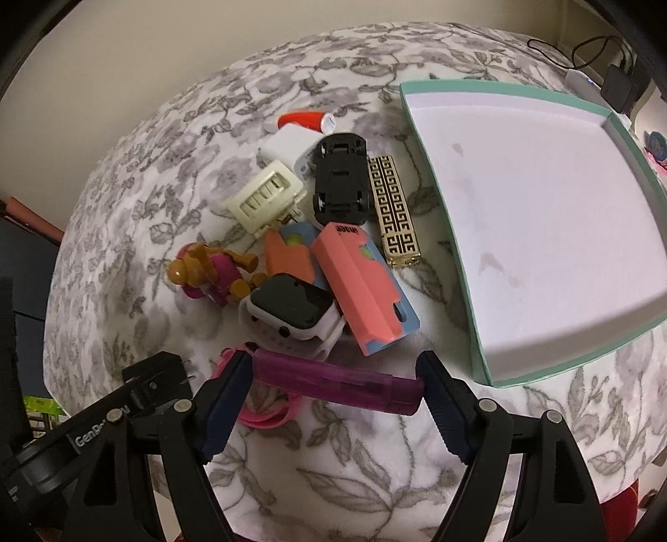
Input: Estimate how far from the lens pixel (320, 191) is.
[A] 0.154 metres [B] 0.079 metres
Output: [A] 0.154 metres
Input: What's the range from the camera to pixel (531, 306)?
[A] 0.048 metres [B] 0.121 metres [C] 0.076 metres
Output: [B] 0.121 metres
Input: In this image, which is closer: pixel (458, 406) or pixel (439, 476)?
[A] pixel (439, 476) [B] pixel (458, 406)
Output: [B] pixel (458, 406)
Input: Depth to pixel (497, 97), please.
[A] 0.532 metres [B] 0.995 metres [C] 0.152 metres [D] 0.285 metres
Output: [C] 0.152 metres
